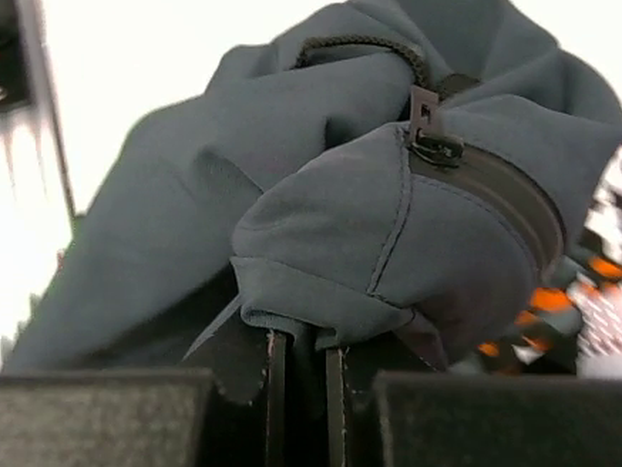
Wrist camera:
### What is the depth value of the shorts at <423, 184>?
4.0 inches.

### Quick one: pixel <127, 238> or pixel <477, 208>, which is farther out from the camera?
Pixel <127, 238>.

### Between the shorts at <423, 184> and pixel <420, 197>, how far is it?
0.1 inches.

### In the actual world, pixel <332, 175> is how far from pixel <605, 359>?
16.2 inches.

### distance camera pixel <605, 359>
17.0 inches.

### depth check: pixel <275, 155> beyond pixel <340, 224>? Reply YES or NO.
YES.

### What depth does the camera see pixel <332, 175> at?
4.0 inches.

### What's the distance to pixel <420, 197> from the camera position?
3.9 inches.

